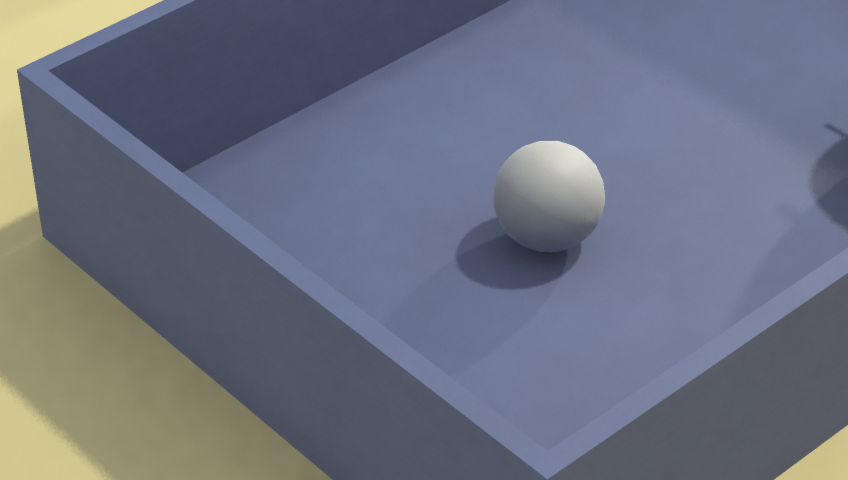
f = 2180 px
[INFO] the ball seen at column 548, row 196 distance from viewpoint (cm): 75.6
[INFO] line length the ball seen at column 548, row 196 to point column 215, row 218 (cm): 13.0
[INFO] depth of point column 412, row 342 (cm): 74.7
[INFO] camera depth of point column 371, row 243 (cm): 78.7
[INFO] range to point column 215, row 218 (cm): 68.6
[INFO] point column 347, row 356-to-point column 133, row 40 depth gap (cm): 11.1
